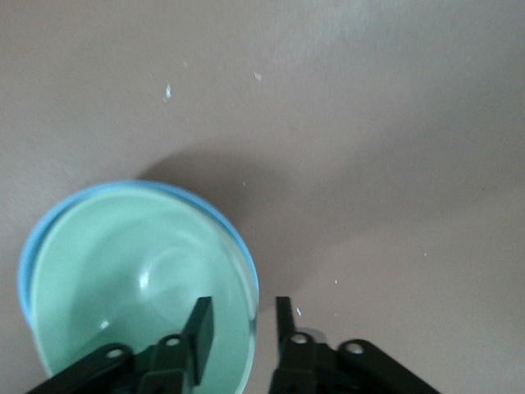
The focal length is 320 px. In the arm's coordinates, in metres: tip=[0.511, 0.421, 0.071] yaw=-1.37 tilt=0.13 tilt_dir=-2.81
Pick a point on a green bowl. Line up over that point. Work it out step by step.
Green bowl: at (126, 262)
Spot straight below the gripper: (245, 287)
Error right in the picture: about -0.078 m
Error up in the picture: about 0.009 m
Picture right, in the arm's axes = (cos(yaw), sin(yaw)) = (cos(-1.37), sin(-1.37)) = (0.199, -0.980)
Picture up, in the arm's axes = (-sin(yaw), cos(yaw)) = (0.980, 0.199)
Move = error right * picture right + error up * picture up = -0.078 * (0.199, -0.980) + 0.009 * (0.980, 0.199) = (-0.007, 0.078) m
New position = tip + move = (0.511, 0.421) + (-0.007, 0.078) = (0.504, 0.499) m
Distance to move = sqrt((-0.007)^2 + 0.078^2) = 0.078 m
Already lined up (within 0.02 m)? 0.078 >= 0.02, so no
